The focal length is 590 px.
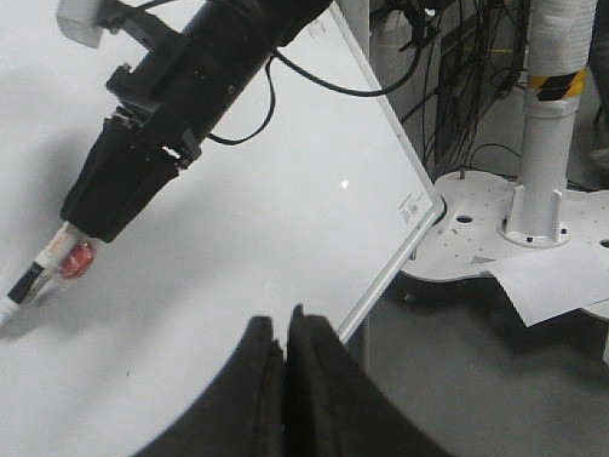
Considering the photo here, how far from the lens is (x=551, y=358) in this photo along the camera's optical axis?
1.718 metres

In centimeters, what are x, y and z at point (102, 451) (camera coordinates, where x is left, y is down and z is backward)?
(14.3, 15.7, -42.0)

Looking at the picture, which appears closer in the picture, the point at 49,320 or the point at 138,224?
the point at 49,320

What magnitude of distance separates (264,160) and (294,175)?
0.139 ft

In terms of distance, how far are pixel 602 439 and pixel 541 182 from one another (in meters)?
0.842

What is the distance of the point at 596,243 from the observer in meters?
1.981

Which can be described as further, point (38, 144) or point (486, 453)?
point (486, 453)

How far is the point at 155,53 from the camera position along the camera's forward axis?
0.381 m

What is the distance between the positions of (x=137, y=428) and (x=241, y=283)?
0.157 meters

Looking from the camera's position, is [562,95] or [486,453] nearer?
[486,453]

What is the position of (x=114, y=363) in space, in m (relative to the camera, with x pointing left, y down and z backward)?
(0.142, 0.100, -0.442)

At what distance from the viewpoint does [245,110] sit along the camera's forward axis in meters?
0.602

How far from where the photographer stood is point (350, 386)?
3.70 inches

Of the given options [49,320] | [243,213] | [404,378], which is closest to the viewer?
[49,320]

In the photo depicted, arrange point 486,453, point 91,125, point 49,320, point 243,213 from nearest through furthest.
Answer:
1. point 49,320
2. point 91,125
3. point 243,213
4. point 486,453

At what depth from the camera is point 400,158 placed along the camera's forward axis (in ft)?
2.628

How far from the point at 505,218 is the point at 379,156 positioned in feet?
4.929

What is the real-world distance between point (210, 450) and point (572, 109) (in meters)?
1.951

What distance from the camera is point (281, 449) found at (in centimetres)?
8.4

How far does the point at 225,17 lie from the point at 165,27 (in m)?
0.040

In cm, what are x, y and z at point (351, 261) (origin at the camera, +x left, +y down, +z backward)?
(-5.3, 3.7, -66.5)

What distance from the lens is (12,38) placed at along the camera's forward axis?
0.445 m

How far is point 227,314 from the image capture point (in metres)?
0.525
